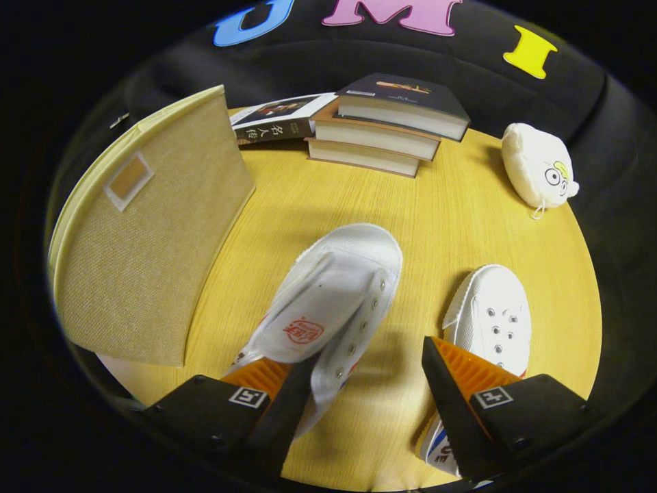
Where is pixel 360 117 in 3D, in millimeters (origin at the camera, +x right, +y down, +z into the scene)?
(31, -194, 246)

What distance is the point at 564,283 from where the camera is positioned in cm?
17.1

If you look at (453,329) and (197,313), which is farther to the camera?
(197,313)

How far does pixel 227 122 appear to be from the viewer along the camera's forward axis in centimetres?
18.8

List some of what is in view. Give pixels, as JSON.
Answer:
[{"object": "beige fabric storage box", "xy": [137, 253]}]

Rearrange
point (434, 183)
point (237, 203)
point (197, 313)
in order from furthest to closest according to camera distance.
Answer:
point (434, 183)
point (237, 203)
point (197, 313)

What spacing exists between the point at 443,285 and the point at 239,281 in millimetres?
210

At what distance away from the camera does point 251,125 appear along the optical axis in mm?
298

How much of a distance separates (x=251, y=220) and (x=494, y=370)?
0.289 m

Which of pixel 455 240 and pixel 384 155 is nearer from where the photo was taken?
pixel 455 240

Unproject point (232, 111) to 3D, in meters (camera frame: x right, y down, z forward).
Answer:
(-0.336, -0.481, 0.535)

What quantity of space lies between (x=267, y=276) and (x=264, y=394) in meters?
0.160

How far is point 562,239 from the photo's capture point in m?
0.216

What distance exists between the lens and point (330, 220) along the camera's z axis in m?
0.262

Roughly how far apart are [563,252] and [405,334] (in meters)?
0.303

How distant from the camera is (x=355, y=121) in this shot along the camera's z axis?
24.6 centimetres

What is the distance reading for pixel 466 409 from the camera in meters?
0.050

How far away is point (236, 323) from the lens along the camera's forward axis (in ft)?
0.637
